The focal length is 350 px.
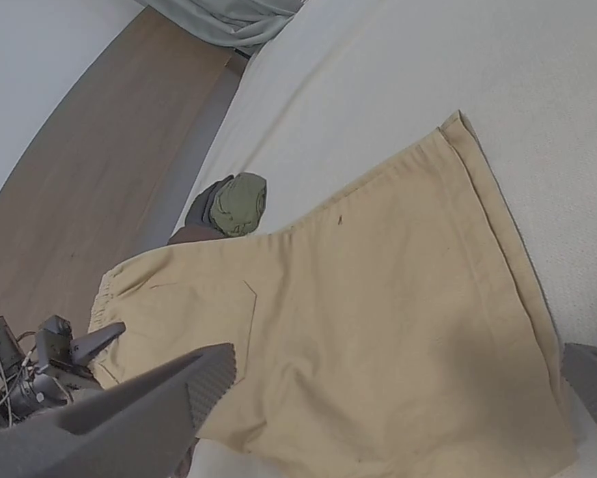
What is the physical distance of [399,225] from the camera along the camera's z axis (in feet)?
0.873

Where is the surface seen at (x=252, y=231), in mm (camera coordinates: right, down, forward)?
(-70, -10, 554)

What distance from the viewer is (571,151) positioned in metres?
0.161

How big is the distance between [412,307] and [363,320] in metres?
0.049

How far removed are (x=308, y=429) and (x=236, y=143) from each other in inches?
27.24

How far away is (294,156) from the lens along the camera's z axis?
1.691 ft

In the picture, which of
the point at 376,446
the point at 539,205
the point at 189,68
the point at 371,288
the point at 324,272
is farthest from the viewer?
the point at 189,68

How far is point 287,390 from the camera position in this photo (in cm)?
30.5

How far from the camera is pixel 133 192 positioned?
3.402 feet

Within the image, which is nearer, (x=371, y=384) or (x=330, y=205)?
(x=371, y=384)

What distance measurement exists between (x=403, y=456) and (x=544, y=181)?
19.0 cm

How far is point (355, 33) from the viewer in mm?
537

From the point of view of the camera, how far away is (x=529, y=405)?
0.478 ft

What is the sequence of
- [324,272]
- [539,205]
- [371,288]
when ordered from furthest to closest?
[324,272], [371,288], [539,205]

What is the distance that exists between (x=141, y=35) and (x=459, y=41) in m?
1.242

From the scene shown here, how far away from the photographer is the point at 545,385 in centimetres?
14.1

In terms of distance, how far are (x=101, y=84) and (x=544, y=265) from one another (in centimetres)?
127.1

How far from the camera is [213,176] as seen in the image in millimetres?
876

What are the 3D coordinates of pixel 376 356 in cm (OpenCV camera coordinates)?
(5.2, 8.6, 25.0)

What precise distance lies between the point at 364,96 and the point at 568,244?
0.323m

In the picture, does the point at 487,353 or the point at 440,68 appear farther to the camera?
the point at 440,68

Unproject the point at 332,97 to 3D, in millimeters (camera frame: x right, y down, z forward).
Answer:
(45, -204, 489)

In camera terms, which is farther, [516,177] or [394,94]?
[394,94]
